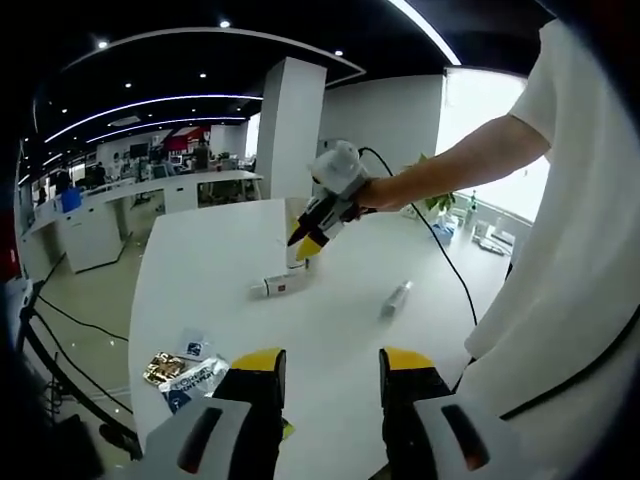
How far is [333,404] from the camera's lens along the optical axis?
0.220m

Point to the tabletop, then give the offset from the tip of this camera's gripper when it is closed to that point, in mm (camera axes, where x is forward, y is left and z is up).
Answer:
[220,261], offset (376, 281, 28)

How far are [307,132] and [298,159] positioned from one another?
412 millimetres

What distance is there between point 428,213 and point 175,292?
1190 millimetres

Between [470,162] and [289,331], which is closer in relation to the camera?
[470,162]

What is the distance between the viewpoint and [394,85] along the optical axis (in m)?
2.256

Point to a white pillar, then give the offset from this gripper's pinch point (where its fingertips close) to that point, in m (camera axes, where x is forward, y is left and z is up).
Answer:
[288, 130], offset (2.288, 0.534, 1.656)

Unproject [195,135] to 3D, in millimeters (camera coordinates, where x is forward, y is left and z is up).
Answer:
(4756, 4080, 3576)

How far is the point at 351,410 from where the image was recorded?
21.3 centimetres

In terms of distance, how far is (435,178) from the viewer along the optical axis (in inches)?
11.24

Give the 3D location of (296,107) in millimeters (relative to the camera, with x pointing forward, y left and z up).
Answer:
(2300, 435, 1925)

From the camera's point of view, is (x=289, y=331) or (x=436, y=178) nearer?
(x=436, y=178)

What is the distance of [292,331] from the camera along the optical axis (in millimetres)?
333

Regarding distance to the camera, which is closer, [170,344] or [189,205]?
[170,344]

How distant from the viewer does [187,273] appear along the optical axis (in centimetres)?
42.9

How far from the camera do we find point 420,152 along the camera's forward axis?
2.322m

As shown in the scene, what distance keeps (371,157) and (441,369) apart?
121.02 inches

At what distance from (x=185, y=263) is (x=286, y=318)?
0.333 m

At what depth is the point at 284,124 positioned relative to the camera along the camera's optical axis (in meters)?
2.340
